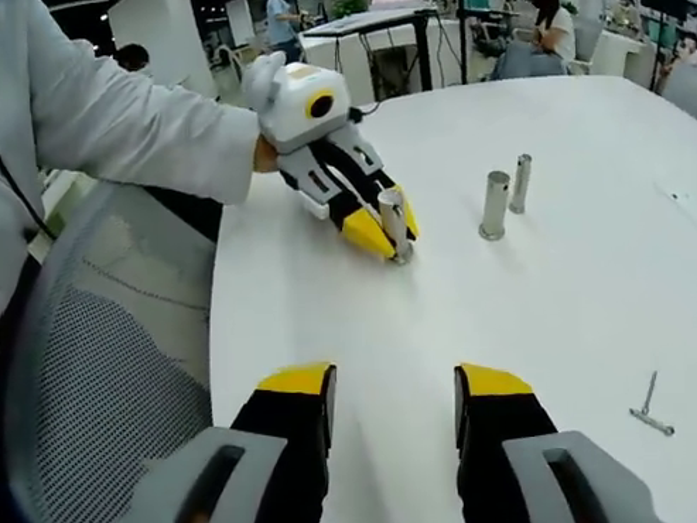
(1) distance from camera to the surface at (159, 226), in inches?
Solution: 11.6 in
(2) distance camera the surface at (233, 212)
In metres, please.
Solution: 0.383 m
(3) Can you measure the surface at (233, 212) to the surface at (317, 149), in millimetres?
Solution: 174 mm
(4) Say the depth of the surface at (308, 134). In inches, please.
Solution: 9.5 in
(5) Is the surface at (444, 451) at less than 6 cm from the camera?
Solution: No
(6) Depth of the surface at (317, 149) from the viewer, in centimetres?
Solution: 26.9 cm
